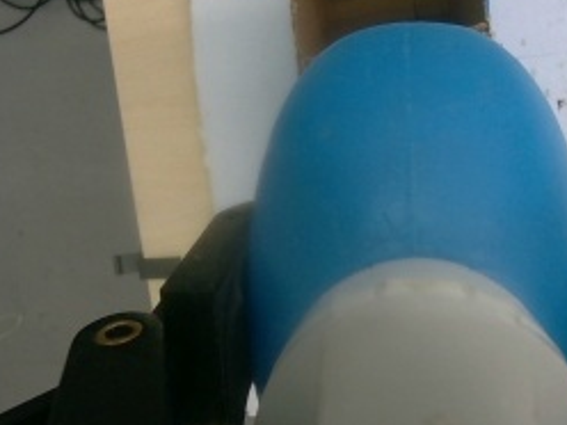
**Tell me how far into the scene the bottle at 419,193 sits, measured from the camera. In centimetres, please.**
7.0 centimetres.

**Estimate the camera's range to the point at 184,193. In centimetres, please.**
48.1 centimetres.

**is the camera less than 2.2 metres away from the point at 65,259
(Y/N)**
Y.

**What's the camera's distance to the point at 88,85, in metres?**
1.185 metres.

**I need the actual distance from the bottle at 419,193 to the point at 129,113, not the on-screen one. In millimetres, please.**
453 millimetres.

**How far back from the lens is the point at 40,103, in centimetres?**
122.3 centimetres.

